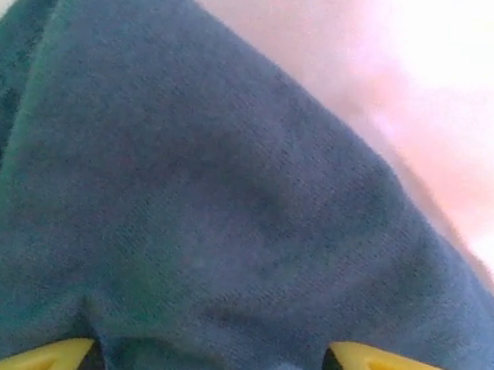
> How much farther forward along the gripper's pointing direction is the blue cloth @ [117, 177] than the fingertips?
0.5 in
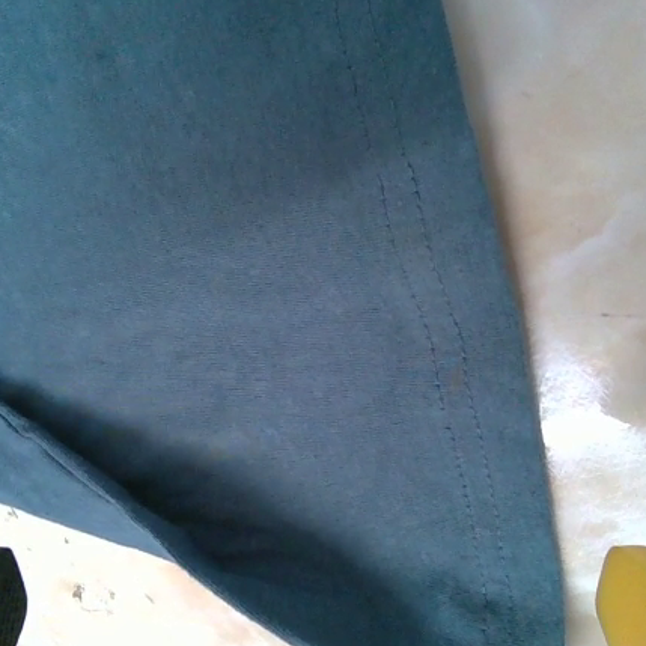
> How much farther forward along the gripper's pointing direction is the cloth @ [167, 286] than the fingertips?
2.9 in
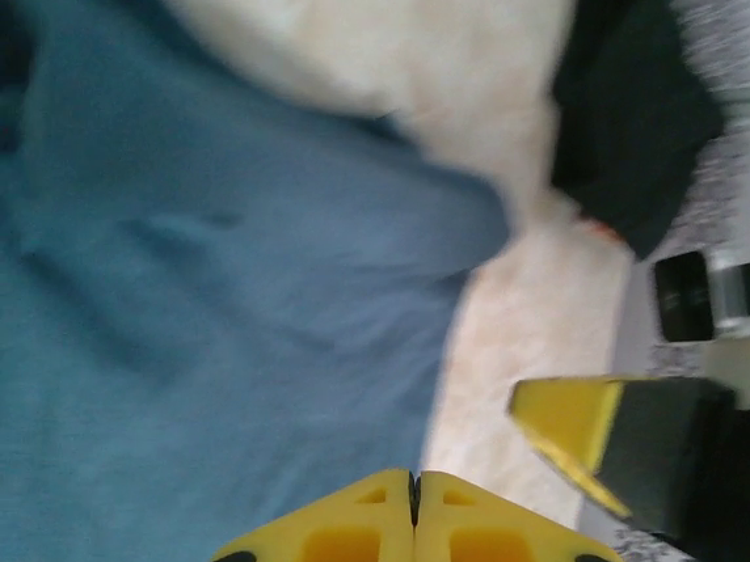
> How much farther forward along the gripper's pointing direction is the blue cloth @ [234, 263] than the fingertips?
5.4 in
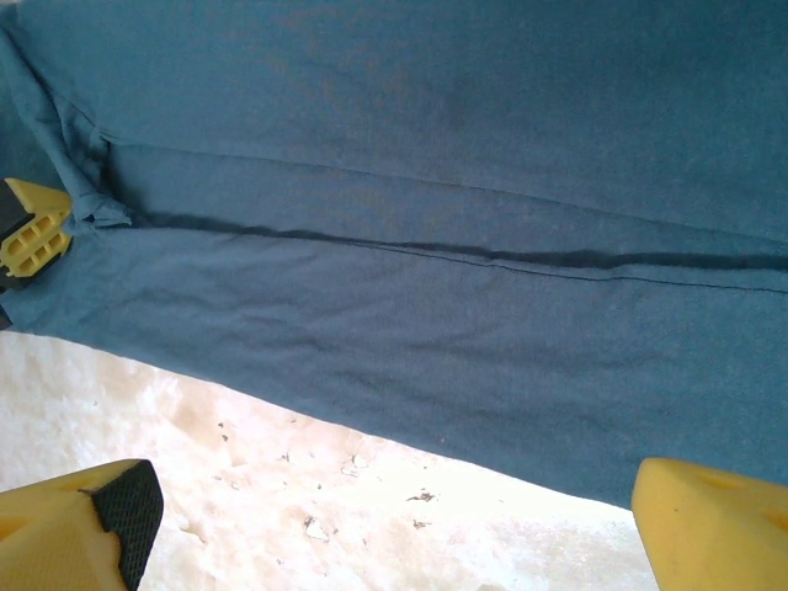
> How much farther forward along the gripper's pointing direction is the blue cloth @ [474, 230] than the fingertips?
5.5 in
